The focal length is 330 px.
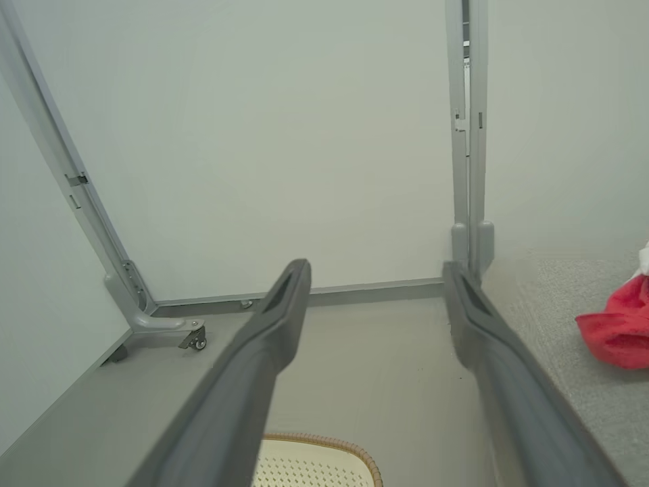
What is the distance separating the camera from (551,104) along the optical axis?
0.650 m

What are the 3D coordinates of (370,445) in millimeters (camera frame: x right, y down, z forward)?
(84, 369, 594)

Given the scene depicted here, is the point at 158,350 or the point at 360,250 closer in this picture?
the point at 360,250

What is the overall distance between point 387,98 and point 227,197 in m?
0.474

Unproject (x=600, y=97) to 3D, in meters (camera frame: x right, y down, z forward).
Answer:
(0.584, -0.311, 0.622)

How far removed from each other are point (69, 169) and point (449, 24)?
0.963m

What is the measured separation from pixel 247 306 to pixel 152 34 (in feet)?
2.465

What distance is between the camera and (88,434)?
0.786 m

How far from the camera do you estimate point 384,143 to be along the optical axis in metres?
0.763

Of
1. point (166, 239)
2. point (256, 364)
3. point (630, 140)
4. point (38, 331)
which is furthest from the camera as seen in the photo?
point (166, 239)

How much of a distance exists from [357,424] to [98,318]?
696mm

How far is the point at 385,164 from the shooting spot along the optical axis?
78.3cm

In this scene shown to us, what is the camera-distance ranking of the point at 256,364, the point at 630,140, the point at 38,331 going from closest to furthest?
the point at 256,364 < the point at 630,140 < the point at 38,331

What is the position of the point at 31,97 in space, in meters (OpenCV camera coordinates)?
(-0.665, -0.333, 0.797)

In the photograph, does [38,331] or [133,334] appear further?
[133,334]

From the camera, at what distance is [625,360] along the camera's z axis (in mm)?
221

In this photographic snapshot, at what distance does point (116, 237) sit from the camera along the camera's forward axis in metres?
1.010

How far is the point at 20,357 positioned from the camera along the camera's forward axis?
0.715 meters

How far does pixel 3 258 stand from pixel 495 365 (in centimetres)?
92.3

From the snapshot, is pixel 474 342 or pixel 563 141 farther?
pixel 563 141

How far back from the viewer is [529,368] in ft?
0.213

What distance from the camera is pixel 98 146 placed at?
90.0cm

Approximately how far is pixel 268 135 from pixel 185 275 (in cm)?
50.7
